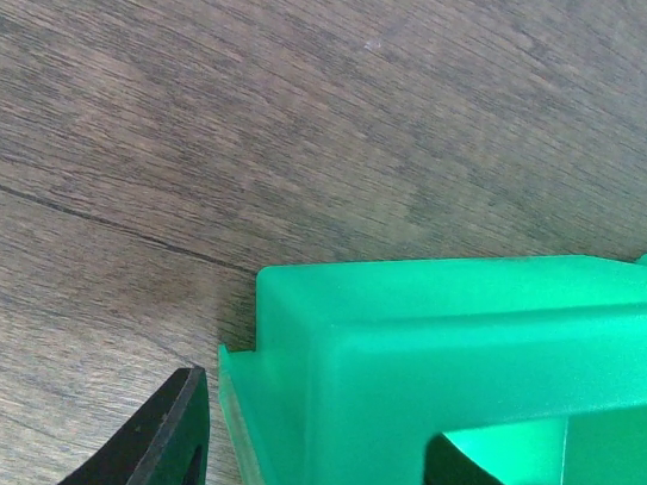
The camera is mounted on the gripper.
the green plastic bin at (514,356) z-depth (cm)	6.2
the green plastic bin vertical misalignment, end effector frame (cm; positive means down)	-2.9
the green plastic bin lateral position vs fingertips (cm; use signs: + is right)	3.2
